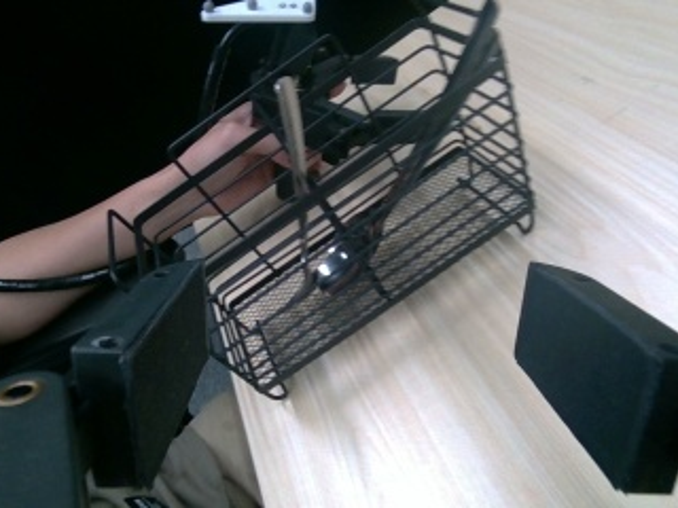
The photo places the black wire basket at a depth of 335 mm.
